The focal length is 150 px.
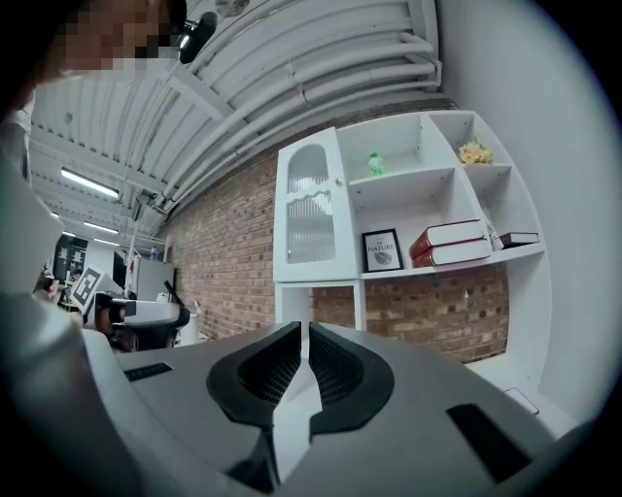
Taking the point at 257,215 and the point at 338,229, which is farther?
the point at 257,215

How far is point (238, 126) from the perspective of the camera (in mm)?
1181

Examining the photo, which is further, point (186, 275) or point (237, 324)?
point (186, 275)

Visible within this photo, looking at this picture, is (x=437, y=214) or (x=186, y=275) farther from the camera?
(x=186, y=275)

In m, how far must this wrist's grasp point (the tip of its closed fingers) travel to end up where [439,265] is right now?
0.402

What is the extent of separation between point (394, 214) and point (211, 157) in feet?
5.903

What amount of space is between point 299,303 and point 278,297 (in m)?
0.137

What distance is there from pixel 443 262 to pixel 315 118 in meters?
1.416

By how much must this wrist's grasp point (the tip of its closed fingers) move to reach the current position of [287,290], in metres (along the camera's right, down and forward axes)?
(-0.074, 0.111, 0.441)

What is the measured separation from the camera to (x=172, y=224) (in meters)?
2.339

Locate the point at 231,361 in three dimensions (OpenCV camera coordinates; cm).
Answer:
(-3.5, 5.2, 5.3)

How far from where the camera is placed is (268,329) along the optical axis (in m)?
0.092

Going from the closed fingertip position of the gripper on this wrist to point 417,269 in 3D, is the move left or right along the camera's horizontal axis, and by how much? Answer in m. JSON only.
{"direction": "right", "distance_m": 0.316}

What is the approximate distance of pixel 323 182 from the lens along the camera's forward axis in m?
0.509

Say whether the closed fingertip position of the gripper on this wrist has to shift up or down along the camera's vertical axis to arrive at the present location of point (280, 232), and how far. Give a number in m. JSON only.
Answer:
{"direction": "up", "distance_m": 0.113}

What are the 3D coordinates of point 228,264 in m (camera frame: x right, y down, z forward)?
(-0.681, 0.140, 1.165)

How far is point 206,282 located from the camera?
4.244ft

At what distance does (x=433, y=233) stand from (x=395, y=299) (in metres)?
0.397

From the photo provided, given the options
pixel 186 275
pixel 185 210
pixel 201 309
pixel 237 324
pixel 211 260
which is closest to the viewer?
pixel 237 324

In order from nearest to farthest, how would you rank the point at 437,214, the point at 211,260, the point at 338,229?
the point at 338,229
the point at 437,214
the point at 211,260

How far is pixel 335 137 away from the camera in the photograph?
52.4 centimetres

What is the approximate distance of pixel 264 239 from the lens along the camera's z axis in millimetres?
1024

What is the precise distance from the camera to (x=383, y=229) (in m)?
0.619

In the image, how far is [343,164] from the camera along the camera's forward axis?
52.1 cm

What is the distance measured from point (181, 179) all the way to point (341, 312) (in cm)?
262.8

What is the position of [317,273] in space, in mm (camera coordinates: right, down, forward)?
(28, 79, 457)

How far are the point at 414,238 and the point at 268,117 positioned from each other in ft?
4.448
